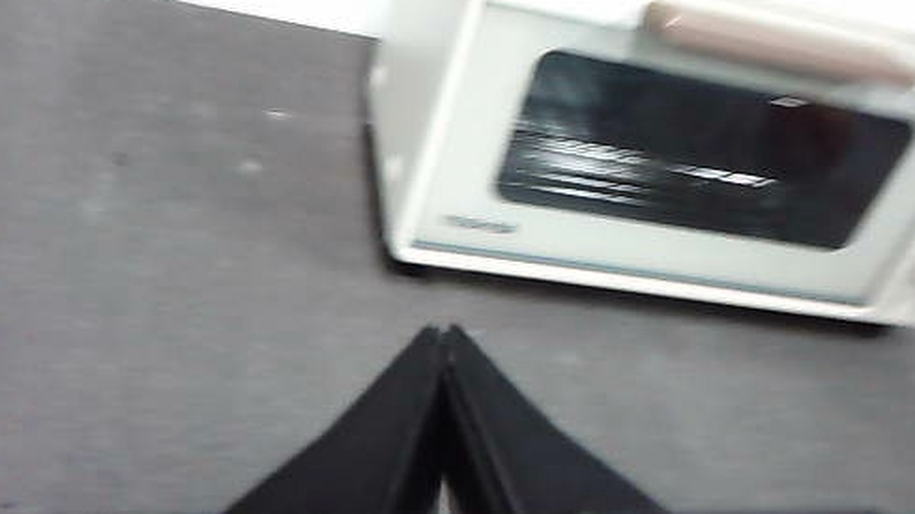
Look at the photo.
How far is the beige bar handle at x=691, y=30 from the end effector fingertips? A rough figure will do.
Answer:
Right now, the beige bar handle at x=691, y=30 is 30 centimeters from the gripper tips.
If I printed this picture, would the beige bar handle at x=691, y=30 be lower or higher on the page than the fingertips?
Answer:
In the picture, the beige bar handle at x=691, y=30 appears higher than the fingertips.
